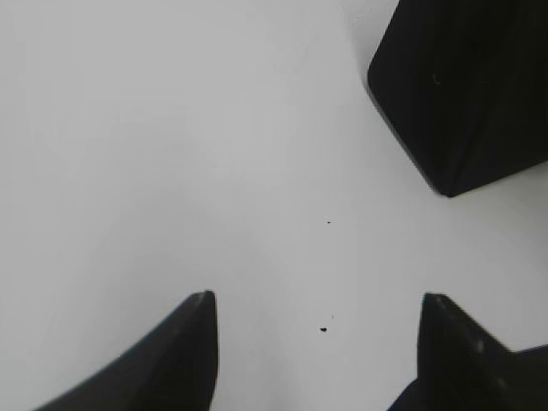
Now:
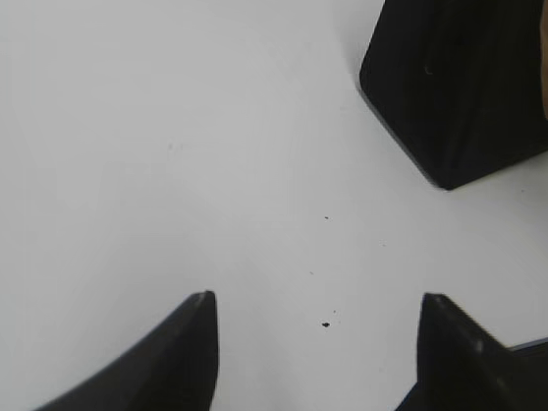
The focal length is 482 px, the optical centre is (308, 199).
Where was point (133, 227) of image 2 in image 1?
[142, 226]
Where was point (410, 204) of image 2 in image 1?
[411, 210]
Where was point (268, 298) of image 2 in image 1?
[271, 301]
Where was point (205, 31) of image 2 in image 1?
[214, 21]
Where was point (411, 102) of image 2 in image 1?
[418, 109]
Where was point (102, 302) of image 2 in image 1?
[113, 300]
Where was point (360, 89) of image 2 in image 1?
[369, 90]
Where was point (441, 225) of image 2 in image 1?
[440, 233]
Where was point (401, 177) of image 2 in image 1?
[404, 182]
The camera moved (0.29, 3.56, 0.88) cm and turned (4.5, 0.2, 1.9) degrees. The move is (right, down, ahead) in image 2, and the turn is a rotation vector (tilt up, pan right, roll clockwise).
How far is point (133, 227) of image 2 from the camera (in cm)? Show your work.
In image 1: (142, 226)
Lens distortion: small
Corrected for the turn = (142, 226) rotated by (-4.5, -0.2, -1.9) degrees = (140, 270)
Disparity in y = 270 - 227 = 43 px
Pixels from centre = 270 - 199 = 71 px
Depth = (focal length * move down - pixels from centre * move ahead) / disparity = (482 * 3.56 - 71 * 0.88) / 43 = (1715.92 - 62.48) / 43 = 1653.44 / 43 = 38.5 cm
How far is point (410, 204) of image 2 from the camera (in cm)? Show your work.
In image 1: (411, 210)
Lens distortion: small
Corrected for the turn = (411, 210) rotated by (-4.5, -0.2, -1.9) degrees = (411, 245)
Disparity in y = 245 - 204 = 41 px
Pixels from centre = 245 - 199 = 46 px
Depth = (focal length * move down - pixels from centre * move ahead) / disparity = (482 * 3.56 - 46 * 0.88) / 41 = (1715.92 - 40.48) / 41 = 1675.44 / 41 = 40.9 cm
